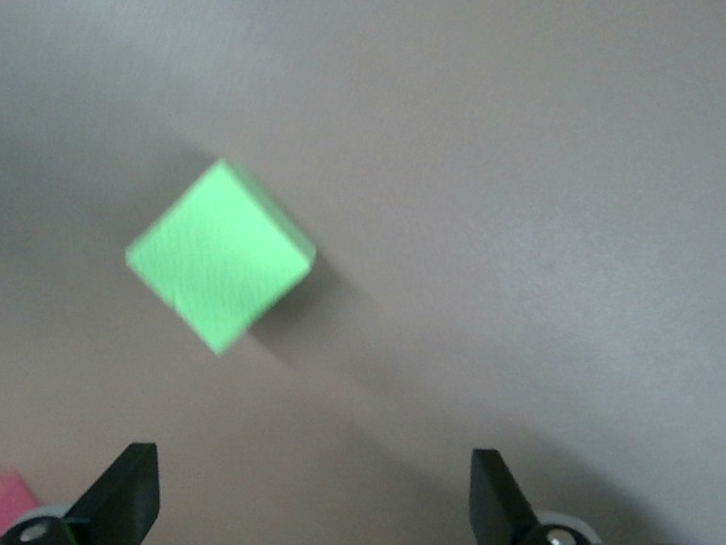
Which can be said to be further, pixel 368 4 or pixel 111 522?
pixel 368 4

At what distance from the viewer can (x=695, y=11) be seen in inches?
10.99

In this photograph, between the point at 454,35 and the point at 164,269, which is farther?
the point at 454,35

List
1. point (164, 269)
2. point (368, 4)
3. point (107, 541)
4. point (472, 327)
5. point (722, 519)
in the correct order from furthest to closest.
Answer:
point (722, 519)
point (472, 327)
point (368, 4)
point (164, 269)
point (107, 541)

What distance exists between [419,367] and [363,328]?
0.128 feet

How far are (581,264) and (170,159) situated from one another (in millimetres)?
230

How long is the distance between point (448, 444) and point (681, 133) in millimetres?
213

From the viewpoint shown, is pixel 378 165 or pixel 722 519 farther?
pixel 722 519

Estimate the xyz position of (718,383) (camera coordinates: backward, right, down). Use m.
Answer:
(-0.310, 0.205, 0.064)

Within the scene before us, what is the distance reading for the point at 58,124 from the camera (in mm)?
276

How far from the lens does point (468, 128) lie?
11.17 inches

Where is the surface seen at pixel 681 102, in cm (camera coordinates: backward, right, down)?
(-28.6, 16.9, -9.1)

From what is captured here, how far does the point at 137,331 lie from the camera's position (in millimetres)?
293

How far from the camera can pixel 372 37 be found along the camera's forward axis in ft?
0.903

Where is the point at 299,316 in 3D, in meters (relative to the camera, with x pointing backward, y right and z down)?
(-0.295, -0.035, 0.024)

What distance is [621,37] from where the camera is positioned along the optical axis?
11.01 inches

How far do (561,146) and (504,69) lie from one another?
51 millimetres

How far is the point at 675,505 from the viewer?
320 mm

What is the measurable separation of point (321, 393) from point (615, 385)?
0.169 metres

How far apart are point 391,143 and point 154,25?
137 millimetres

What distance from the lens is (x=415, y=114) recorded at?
0.924 ft

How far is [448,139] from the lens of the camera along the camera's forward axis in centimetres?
28.4

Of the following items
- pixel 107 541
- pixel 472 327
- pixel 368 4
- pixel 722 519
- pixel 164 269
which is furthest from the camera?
pixel 722 519
